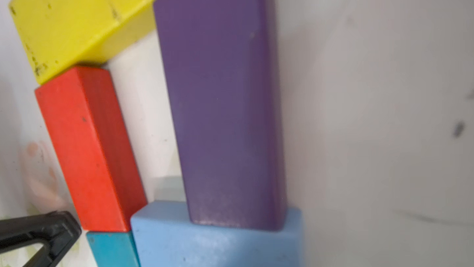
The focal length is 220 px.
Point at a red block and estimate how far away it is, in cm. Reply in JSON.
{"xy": [78, 101], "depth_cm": 8.1}
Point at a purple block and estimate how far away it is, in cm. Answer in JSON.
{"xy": [215, 23], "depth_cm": 5.2}
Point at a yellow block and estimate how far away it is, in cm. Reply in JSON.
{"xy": [80, 7], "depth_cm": 7.0}
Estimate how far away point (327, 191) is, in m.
0.064
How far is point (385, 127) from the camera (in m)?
0.054
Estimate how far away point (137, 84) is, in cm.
8.3
